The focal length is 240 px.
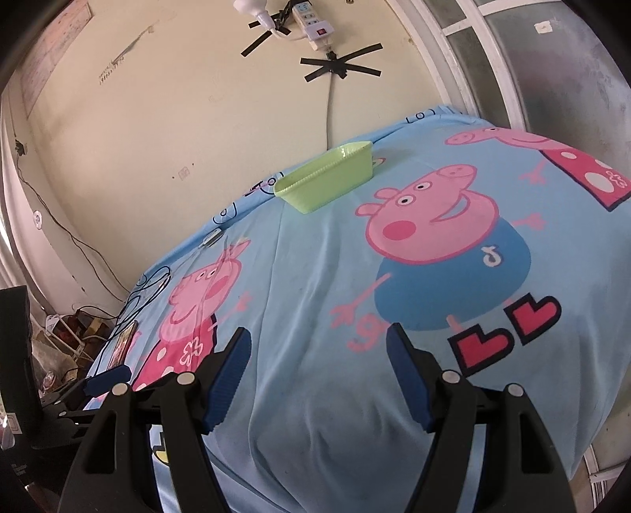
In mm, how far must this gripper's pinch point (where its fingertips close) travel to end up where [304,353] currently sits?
48

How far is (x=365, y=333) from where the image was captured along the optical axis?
15.8 cm

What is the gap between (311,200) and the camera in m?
0.352

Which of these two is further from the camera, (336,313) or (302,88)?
(302,88)

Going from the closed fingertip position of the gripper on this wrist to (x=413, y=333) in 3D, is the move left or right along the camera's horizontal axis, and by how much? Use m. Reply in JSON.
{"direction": "right", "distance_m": 0.060}

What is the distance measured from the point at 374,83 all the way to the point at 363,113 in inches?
3.76

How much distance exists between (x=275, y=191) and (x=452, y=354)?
0.358 m

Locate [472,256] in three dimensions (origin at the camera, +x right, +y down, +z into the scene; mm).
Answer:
(115, -9, 153)

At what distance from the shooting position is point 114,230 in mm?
624

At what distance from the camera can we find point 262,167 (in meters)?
0.592

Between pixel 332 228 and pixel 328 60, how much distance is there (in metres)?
0.503

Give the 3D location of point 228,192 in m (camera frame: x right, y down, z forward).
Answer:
(-0.245, -0.214, 0.619)

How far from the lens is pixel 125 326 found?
1.562 feet

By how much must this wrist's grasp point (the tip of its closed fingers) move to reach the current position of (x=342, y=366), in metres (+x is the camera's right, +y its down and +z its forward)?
(0.016, 0.026, 0.019)

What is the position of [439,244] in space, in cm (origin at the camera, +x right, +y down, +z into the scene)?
(10.0, -2.0, 17.9)

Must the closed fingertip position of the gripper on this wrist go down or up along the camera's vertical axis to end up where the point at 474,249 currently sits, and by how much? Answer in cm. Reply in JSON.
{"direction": "up", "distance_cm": 5.1}

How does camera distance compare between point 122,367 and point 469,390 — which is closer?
point 469,390

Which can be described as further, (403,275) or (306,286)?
(306,286)

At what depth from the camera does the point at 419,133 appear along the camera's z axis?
0.435m

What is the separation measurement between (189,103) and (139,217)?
0.392m

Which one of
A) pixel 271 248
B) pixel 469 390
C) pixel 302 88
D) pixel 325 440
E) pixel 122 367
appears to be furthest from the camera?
pixel 302 88

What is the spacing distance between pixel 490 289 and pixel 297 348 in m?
0.144

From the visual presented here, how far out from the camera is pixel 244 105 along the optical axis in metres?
0.495

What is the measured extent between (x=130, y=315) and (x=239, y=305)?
1.713 ft

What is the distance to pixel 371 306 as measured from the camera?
17.3 centimetres

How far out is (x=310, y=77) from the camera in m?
0.468

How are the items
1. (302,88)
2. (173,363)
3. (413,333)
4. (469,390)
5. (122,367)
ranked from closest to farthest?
(469,390), (413,333), (122,367), (173,363), (302,88)
